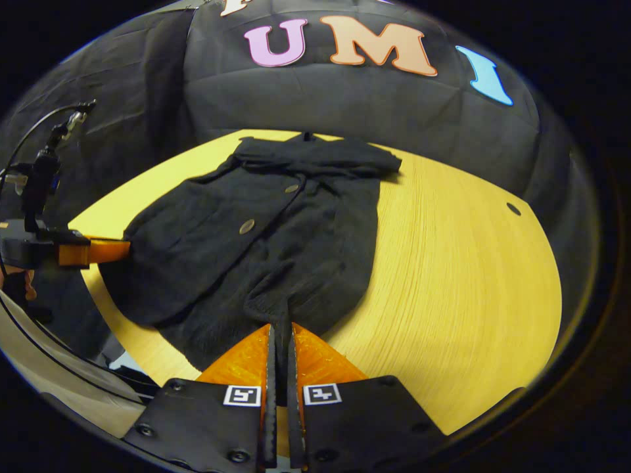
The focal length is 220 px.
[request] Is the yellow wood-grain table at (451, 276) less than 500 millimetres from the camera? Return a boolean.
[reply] true
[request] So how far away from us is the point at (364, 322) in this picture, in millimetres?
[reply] approx. 179 millimetres
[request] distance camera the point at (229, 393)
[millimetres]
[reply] approx. 54 millimetres
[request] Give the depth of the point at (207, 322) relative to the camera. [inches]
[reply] approx. 6.2 inches
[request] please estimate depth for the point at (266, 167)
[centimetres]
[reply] approx. 38.7 centimetres
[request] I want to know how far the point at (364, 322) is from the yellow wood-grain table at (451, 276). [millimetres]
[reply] approx. 139 millimetres
